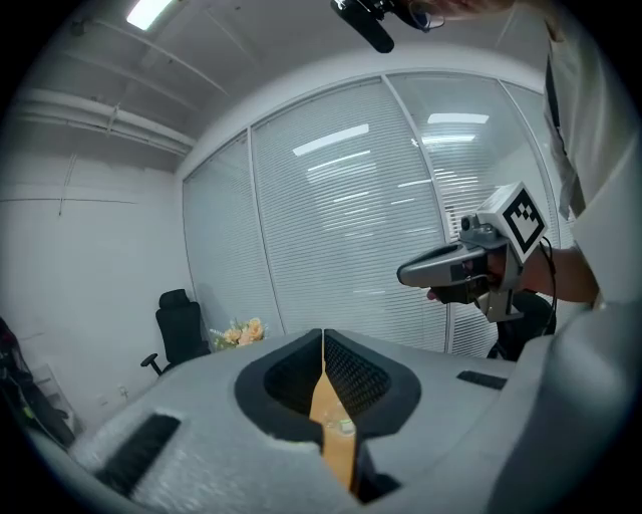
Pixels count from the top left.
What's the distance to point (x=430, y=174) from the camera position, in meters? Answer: 0.66 meters
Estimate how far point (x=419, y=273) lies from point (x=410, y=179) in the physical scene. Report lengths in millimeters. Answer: 786 millimeters
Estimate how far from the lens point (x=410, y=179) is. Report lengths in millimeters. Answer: 709 millimeters
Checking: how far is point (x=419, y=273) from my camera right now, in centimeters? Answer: 17 centimeters
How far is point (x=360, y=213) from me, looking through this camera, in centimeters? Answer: 81 centimeters
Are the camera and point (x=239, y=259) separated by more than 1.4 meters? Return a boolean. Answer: false
